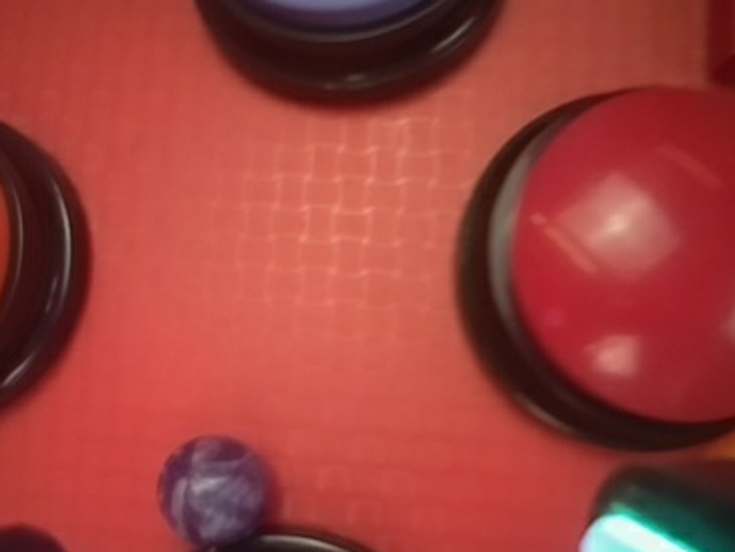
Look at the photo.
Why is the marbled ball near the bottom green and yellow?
It's purple and whitish, not green and yellow.
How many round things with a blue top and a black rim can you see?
One
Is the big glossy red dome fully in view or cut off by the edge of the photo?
It is cut off by the right edge of the photo.
For my depth test, please say which of the purple ball at pixel (x=212, y=488) and the spot at pixel (x=73, y=327) is the farther object.
spot at pixel (x=73, y=327)
